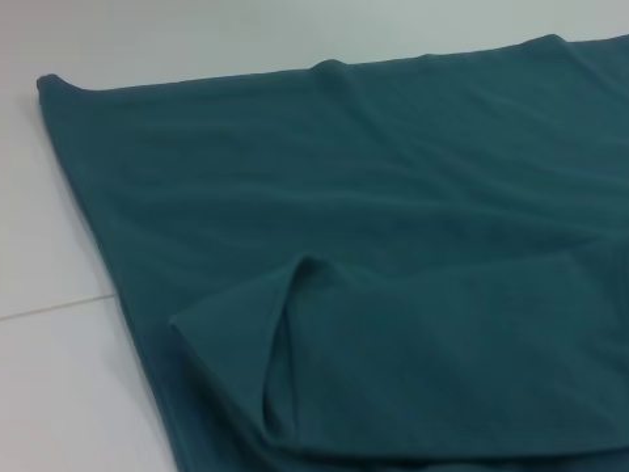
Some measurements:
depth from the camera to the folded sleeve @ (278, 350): 0.296 m
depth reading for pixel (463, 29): 0.625 m
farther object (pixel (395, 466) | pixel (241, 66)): pixel (241, 66)
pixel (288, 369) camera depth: 0.288 m
